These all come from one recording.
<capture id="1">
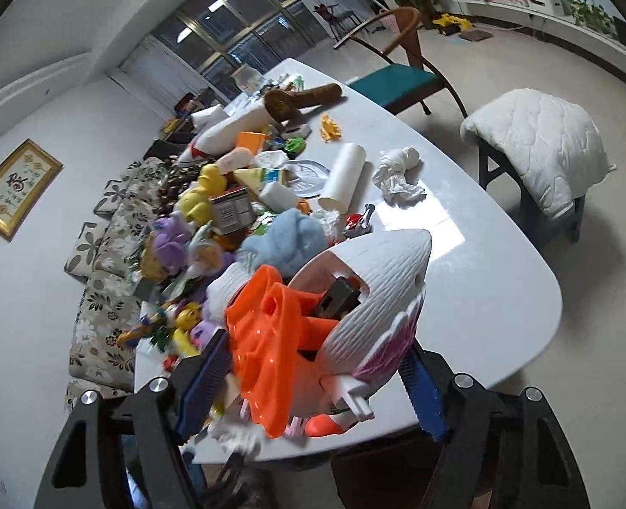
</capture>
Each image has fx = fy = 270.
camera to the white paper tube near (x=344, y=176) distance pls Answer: 333 mm
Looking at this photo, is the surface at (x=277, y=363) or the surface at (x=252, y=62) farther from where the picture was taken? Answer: The surface at (x=252, y=62)
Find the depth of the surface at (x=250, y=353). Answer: 89 mm
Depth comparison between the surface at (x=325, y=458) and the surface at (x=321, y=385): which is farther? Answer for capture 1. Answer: The surface at (x=325, y=458)
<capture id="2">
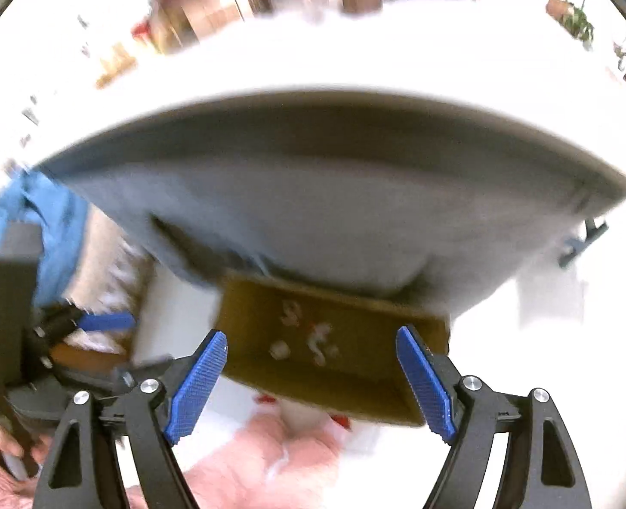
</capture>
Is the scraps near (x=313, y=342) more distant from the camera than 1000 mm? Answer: No
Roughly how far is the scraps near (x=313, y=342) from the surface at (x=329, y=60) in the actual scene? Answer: 714 mm
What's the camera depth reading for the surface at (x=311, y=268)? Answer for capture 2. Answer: 413 mm
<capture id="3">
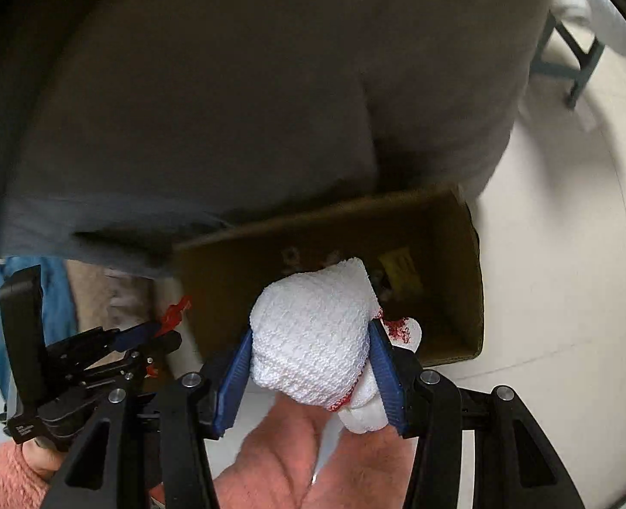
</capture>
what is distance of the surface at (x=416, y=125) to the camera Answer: 196 mm
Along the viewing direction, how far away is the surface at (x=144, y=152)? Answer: 160 mm
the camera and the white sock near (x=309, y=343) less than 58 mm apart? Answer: No
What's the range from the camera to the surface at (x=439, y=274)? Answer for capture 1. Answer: 233 mm
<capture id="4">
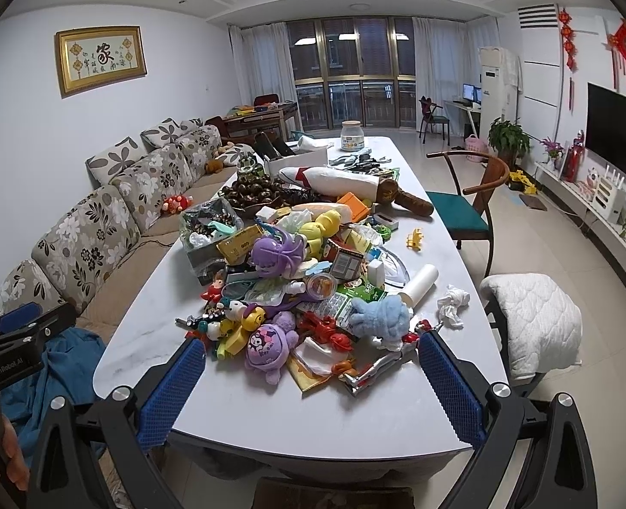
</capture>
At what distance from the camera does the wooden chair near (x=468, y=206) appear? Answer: 1295 mm
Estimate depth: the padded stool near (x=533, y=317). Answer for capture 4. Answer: 598 mm
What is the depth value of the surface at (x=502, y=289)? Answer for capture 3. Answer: 524 mm
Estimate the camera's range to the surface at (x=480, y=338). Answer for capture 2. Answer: 660 mm
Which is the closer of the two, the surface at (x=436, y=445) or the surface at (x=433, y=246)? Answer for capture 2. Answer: The surface at (x=433, y=246)
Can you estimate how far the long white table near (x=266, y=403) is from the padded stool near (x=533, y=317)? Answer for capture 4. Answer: 806 mm
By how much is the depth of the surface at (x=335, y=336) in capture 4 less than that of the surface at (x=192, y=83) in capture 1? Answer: 3229 mm
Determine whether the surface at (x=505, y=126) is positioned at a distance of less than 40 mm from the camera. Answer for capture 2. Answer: No
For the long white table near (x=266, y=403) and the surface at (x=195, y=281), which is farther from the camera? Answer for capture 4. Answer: The surface at (x=195, y=281)
